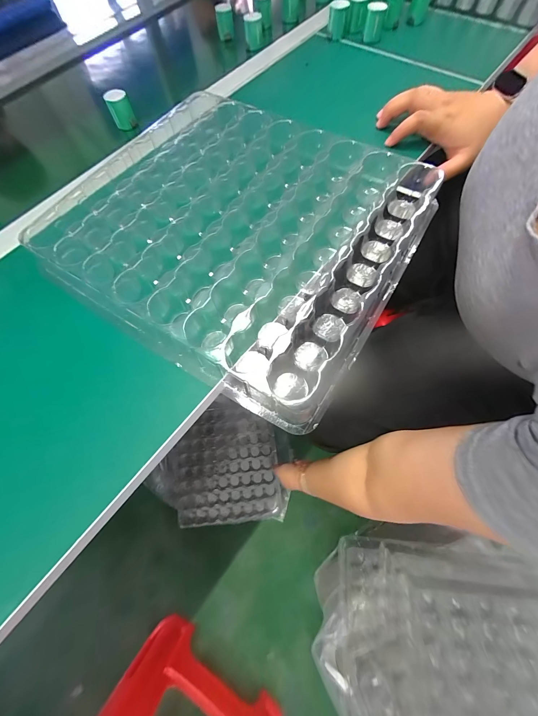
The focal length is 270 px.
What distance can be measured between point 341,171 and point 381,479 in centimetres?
36.1

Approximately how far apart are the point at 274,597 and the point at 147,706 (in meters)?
0.374

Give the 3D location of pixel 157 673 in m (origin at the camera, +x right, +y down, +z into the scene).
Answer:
(-0.247, 0.699, 0.592)

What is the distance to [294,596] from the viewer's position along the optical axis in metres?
0.806

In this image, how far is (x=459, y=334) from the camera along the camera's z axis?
0.366 meters

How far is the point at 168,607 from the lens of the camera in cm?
85.5

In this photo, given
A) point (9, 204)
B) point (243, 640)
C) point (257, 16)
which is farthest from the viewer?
point (9, 204)

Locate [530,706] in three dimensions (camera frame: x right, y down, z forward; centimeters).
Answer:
(35.3, 47.1, 36.1)

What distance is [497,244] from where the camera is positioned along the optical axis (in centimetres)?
22.8

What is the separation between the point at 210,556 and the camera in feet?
3.049

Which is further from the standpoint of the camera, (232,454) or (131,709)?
(232,454)

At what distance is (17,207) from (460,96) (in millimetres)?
1387

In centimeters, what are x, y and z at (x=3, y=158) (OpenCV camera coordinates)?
(-84.6, -63.7, 85.1)

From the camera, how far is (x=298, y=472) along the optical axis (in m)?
0.529

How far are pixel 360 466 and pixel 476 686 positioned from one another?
0.370m

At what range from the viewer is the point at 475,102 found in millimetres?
324

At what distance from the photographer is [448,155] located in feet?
1.135

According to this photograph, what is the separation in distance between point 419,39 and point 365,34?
0.105 metres

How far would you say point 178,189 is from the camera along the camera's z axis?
1.078ft

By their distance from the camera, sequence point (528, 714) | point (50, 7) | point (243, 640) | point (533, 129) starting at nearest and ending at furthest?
point (533, 129)
point (528, 714)
point (50, 7)
point (243, 640)

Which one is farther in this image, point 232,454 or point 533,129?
point 232,454

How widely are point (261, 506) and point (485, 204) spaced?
842mm
